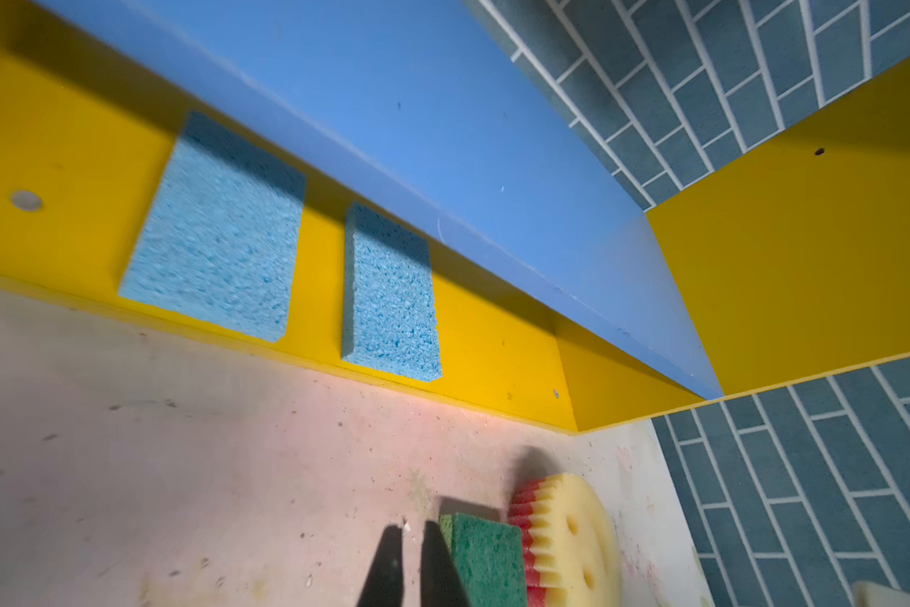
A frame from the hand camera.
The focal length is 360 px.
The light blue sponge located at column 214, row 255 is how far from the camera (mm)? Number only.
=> 194
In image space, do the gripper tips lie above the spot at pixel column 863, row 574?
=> yes
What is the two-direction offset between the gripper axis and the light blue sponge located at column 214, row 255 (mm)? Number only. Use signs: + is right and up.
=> [-101, 33]
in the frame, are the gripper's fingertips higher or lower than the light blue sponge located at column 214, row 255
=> lower
